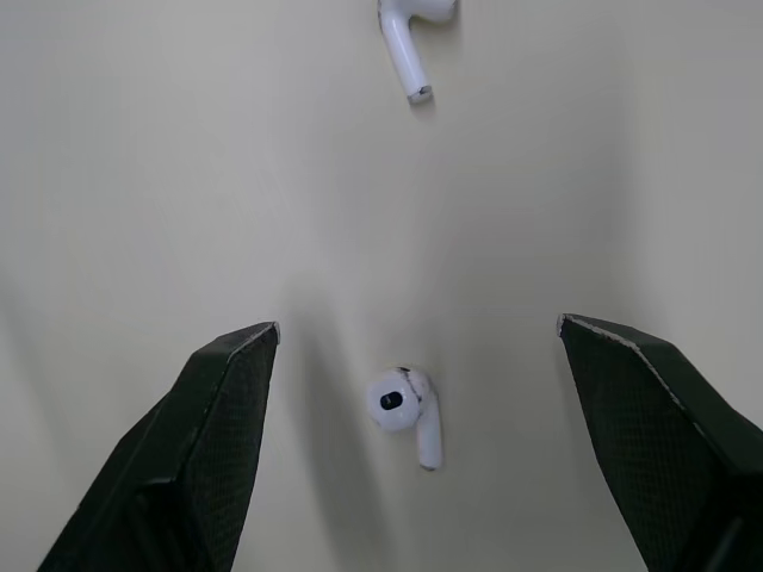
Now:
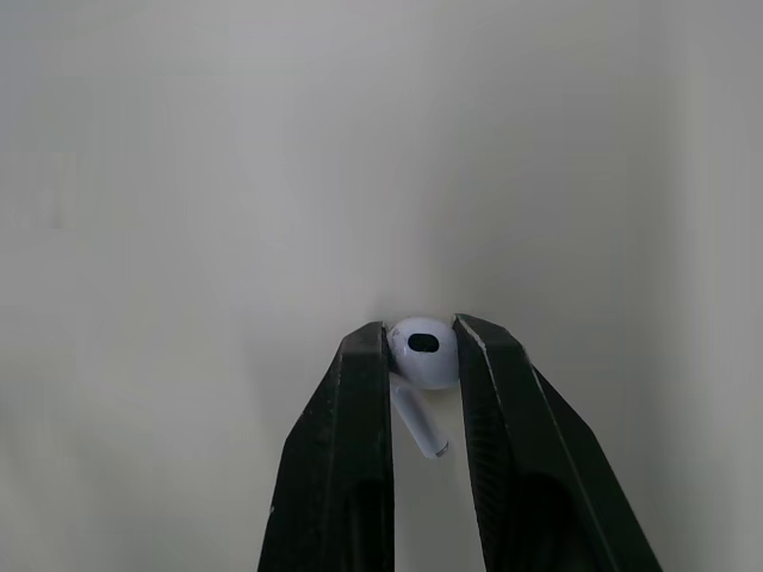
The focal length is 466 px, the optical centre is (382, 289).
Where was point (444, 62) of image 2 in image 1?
out of view
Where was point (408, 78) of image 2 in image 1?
out of view
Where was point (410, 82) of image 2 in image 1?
out of view
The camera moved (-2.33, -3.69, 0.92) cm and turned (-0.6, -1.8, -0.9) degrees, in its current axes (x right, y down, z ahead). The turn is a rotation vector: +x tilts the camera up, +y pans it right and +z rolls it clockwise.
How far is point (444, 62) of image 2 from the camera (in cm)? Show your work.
Same point in image 1: out of view, so can't triangulate
Estimated depth ≈ 9.2 cm
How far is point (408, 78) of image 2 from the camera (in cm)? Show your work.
Same point in image 1: out of view, so can't triangulate
Estimated depth ≈ 9.4 cm
